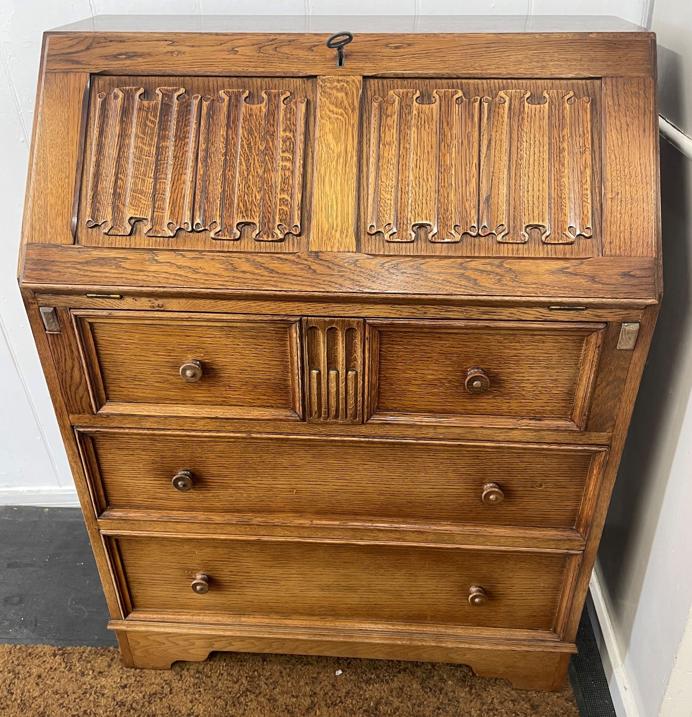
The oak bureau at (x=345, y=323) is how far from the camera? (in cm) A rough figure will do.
Roughly 124 centimeters
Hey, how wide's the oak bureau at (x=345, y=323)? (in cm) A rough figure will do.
Roughly 78 centimeters
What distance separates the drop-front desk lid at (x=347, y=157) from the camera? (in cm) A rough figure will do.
Roughly 123 centimeters
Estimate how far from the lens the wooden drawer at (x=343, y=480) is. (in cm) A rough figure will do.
Roughly 137 centimeters
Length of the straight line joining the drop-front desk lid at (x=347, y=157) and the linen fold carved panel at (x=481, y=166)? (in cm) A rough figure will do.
Roughly 17 centimeters
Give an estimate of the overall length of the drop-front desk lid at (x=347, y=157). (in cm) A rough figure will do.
Roughly 77 centimeters
